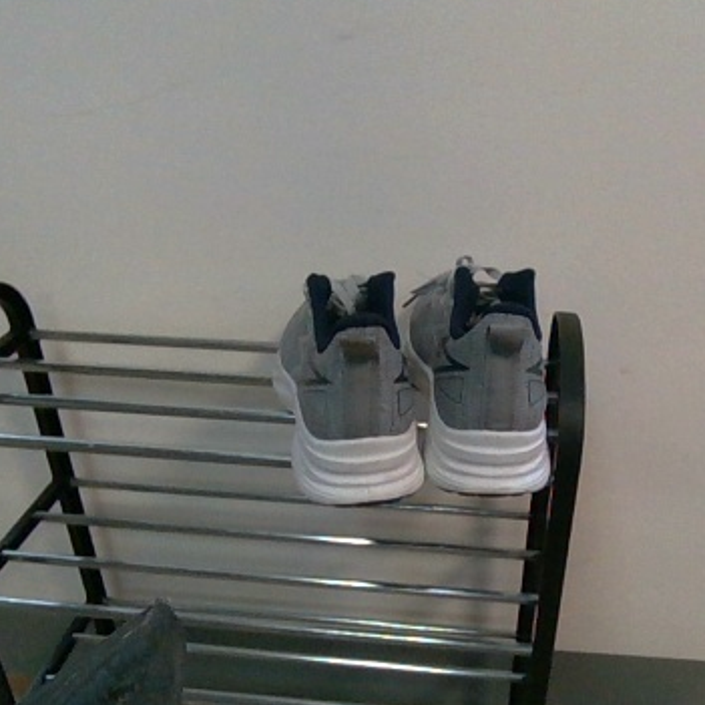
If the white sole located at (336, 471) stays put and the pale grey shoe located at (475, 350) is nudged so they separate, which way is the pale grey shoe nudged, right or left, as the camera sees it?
right
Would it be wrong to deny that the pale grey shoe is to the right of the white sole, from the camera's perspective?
yes
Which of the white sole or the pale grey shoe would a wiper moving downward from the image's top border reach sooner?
the pale grey shoe
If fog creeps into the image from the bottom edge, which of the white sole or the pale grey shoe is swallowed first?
the white sole
